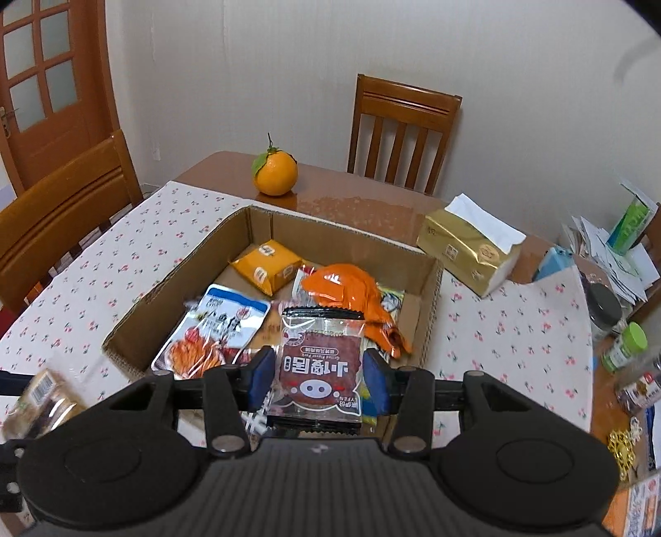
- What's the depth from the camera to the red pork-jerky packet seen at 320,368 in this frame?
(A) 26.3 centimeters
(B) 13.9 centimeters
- (B)
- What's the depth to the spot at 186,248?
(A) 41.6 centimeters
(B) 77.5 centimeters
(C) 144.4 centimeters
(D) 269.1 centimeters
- (A)
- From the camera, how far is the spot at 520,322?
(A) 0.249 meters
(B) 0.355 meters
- (B)
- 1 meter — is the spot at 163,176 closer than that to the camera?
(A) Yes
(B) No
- (B)
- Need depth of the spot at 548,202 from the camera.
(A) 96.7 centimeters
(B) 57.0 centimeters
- (A)
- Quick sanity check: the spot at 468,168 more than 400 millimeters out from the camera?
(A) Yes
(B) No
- (A)
